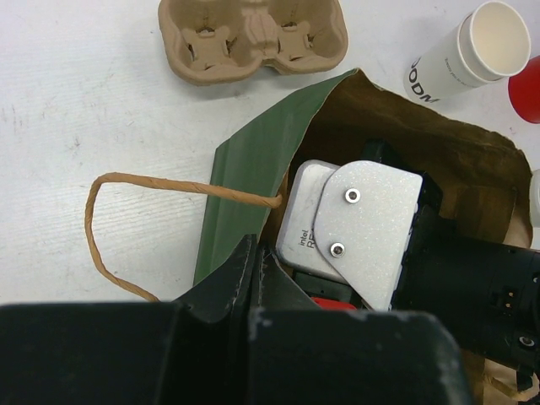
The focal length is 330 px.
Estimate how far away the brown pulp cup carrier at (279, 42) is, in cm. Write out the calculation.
Actual size ≈ 21.0 cm
Opposite edges: (164, 42), (347, 42)
Size in the image = 347 - 164 = 183 px
Distance from the camera = focal length * actual size / size in the image = 330 * 21.0 / 183 = 37.9 cm
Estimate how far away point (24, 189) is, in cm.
34.0
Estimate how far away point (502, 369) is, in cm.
17.9
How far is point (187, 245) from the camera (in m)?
0.383
